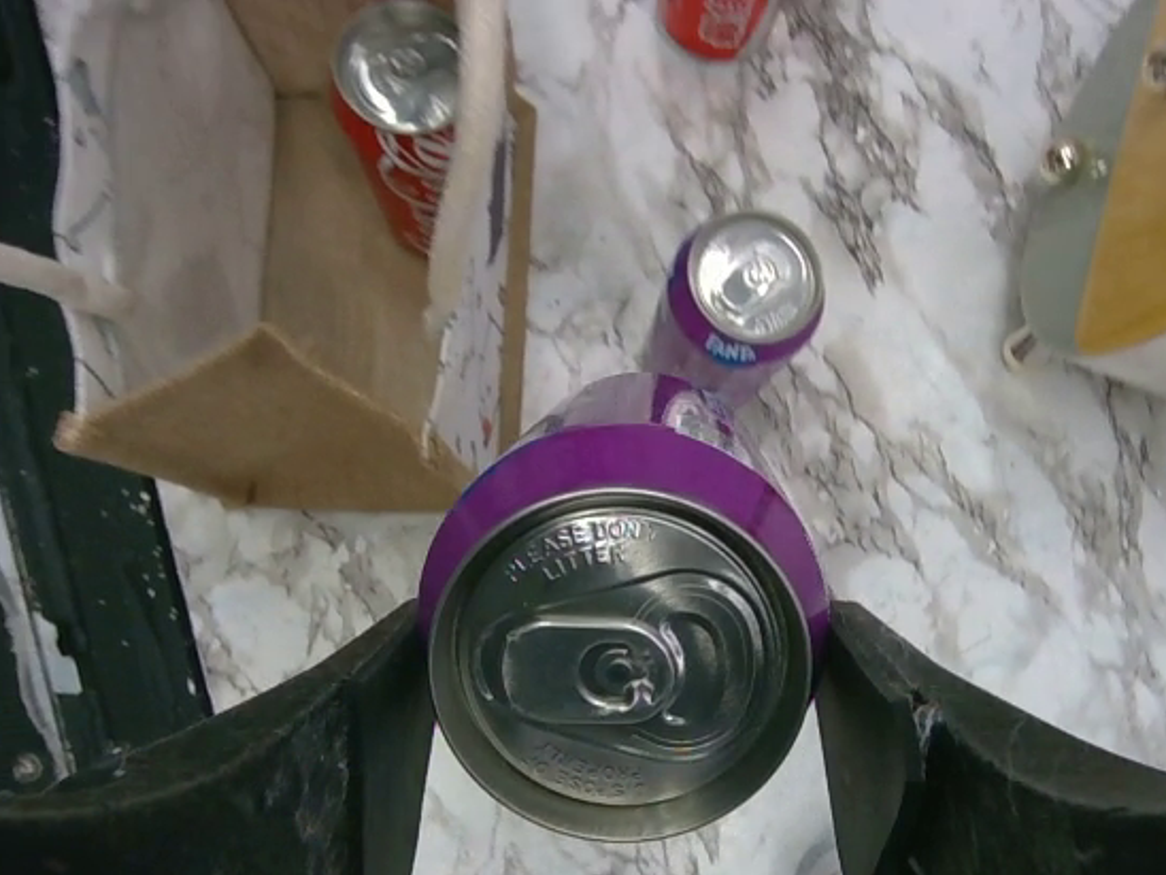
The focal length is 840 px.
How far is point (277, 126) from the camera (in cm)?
41.5
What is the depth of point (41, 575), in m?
0.383
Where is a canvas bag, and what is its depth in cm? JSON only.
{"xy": [275, 358], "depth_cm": 26.1}
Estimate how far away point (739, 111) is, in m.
0.455
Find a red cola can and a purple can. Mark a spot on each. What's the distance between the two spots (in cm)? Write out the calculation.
Red cola can: at (398, 50), depth ≈ 31.3 cm
Purple can: at (626, 592), depth ≈ 11.6 cm
Offset in the image plane ≈ 20.9 cm
Depth offset = 31.3 - 11.6 = 19.7 cm
Distance = √(offset in the image plane² + depth offset²) = √(20.9² + 19.7²) = 28.7 cm
